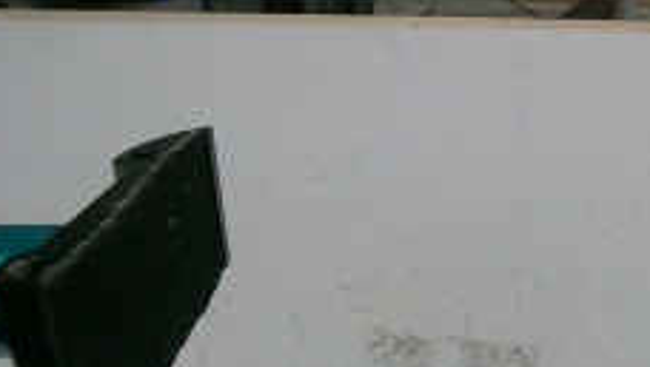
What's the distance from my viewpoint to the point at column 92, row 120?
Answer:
approx. 34.3cm
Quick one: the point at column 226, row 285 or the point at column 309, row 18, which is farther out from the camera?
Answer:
the point at column 309, row 18
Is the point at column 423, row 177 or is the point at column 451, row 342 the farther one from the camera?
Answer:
the point at column 423, row 177
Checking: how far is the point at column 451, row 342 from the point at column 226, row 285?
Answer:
approx. 7.9cm
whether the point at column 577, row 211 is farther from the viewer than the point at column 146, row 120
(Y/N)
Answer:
N
